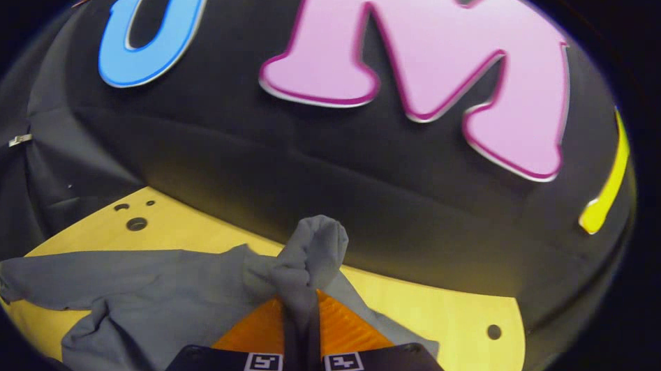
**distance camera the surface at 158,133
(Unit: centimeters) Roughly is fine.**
28 centimetres

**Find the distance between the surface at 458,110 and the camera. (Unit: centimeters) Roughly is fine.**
18 centimetres

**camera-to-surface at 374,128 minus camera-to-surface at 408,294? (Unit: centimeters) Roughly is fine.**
-12 centimetres

